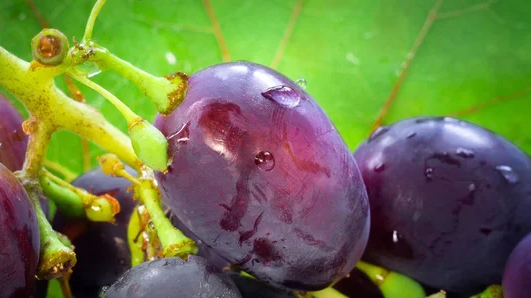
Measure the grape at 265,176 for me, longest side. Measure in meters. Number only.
0.023

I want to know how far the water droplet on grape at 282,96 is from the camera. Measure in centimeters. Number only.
8.8

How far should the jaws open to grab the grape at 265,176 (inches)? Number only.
0.6

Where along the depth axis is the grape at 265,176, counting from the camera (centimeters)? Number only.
8.4

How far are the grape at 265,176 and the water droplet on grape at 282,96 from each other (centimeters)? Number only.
0.8

